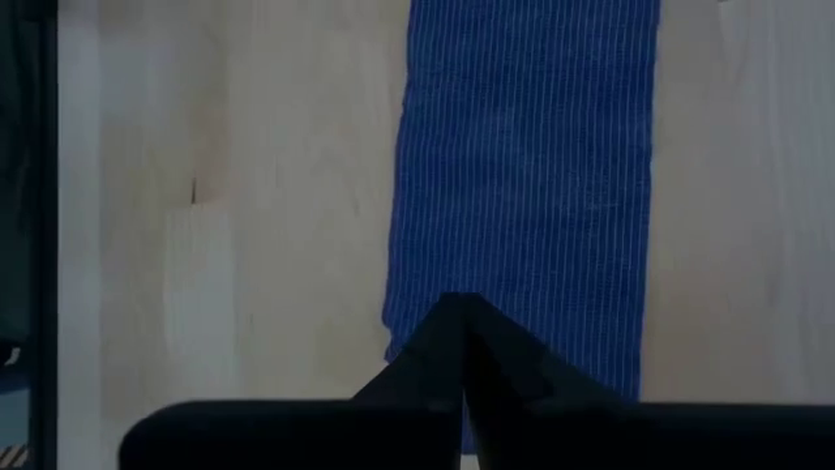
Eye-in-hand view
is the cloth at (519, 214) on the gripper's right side Yes.
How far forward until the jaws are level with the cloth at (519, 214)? About 6.7 centimeters.
